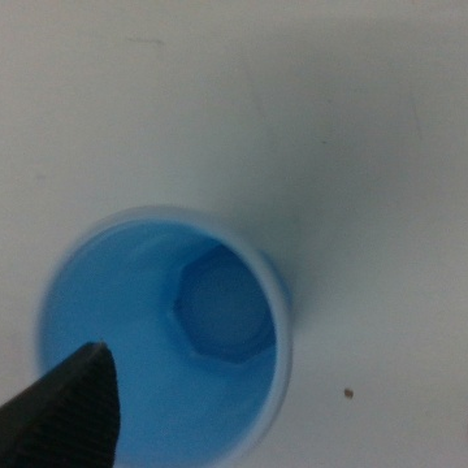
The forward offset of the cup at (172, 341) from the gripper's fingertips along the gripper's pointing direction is 97 mm.
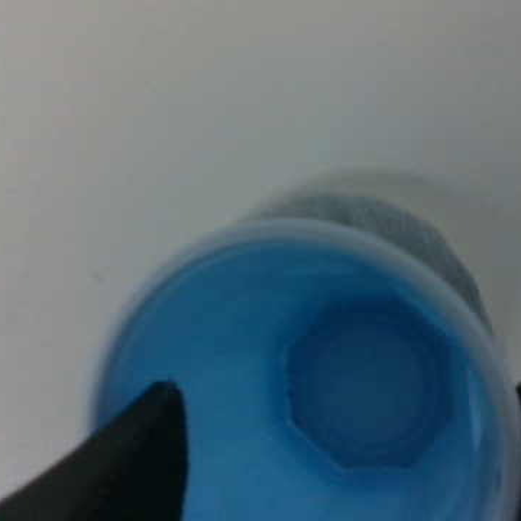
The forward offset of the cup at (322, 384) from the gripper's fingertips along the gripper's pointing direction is 56 mm.
